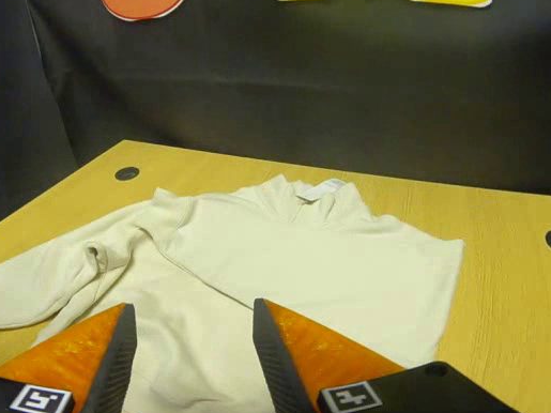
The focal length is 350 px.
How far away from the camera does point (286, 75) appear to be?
0.571 metres

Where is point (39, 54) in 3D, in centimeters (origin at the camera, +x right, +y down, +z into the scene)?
(-67.8, -49.6, 73.6)

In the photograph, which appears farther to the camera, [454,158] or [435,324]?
[454,158]

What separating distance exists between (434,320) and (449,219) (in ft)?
0.771

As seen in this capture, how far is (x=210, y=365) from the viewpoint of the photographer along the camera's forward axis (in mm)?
318

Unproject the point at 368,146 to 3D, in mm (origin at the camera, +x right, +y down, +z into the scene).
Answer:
(175, -119, 614)

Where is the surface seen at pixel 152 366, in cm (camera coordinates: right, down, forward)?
(-10.9, 18.7, 29.7)

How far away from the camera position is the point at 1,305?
1.235 ft

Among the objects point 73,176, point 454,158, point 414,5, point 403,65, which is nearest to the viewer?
point 414,5

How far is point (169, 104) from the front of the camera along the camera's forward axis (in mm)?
698

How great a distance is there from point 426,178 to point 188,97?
1.696 feet

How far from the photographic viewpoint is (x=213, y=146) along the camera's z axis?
73.9 centimetres

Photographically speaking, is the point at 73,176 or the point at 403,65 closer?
the point at 403,65

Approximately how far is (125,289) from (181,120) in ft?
1.488

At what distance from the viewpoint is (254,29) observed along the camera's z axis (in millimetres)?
527

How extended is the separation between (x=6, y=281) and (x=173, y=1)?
65.7cm

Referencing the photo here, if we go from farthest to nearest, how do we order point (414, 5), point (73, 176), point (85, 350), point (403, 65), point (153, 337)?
point (73, 176), point (403, 65), point (414, 5), point (153, 337), point (85, 350)

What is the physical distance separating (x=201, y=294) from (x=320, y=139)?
1.286ft

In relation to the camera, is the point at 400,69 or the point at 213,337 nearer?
the point at 213,337

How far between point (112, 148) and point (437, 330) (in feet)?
2.768

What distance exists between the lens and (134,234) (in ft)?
1.666

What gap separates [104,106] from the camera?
77.1 cm

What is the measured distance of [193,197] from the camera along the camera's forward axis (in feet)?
1.872
